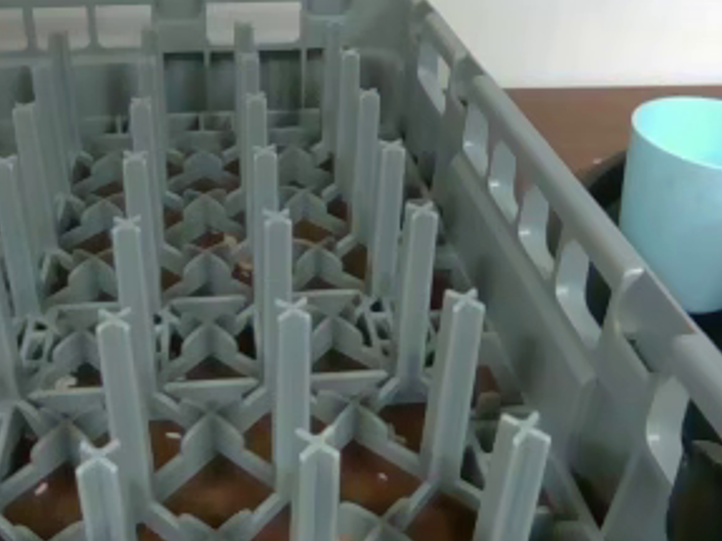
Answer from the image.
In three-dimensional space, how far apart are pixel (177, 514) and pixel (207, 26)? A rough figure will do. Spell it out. Three hundred forty-six millimetres
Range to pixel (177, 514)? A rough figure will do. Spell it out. Two hundred eighty-seven millimetres
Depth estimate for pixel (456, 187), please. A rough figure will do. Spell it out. Four hundred eleven millimetres
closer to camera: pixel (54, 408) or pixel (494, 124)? Pixel (54, 408)
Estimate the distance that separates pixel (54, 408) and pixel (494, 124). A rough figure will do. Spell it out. Two hundred twenty-one millimetres
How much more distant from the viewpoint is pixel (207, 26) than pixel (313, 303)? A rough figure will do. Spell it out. One hundred forty-nine millimetres
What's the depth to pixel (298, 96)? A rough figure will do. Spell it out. Five hundred thirty-three millimetres
